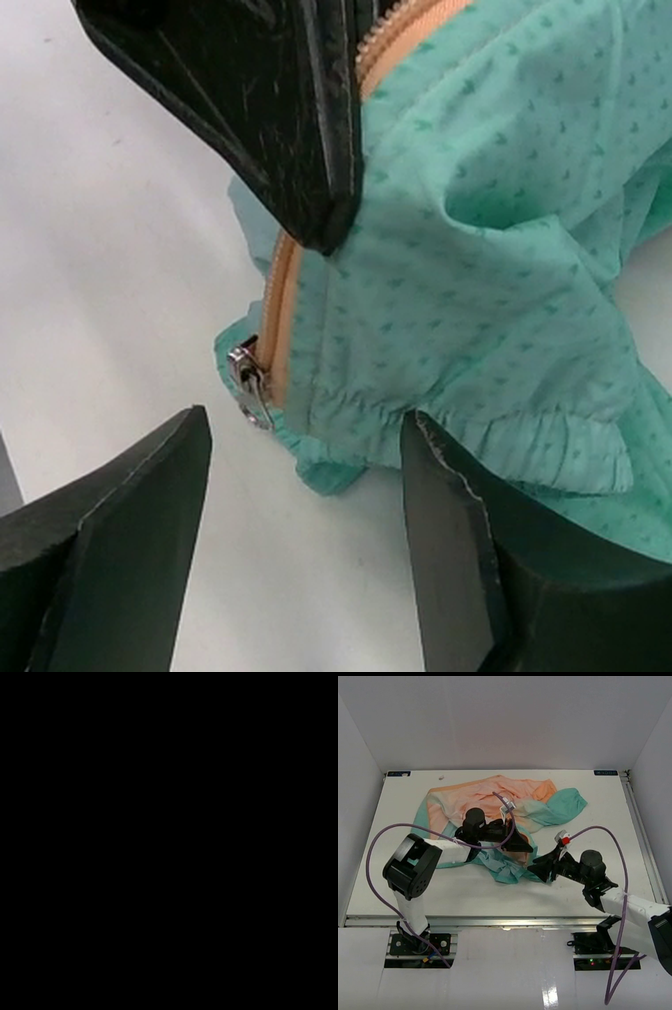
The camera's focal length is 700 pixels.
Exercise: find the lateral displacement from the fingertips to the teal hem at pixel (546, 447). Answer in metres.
0.056 right

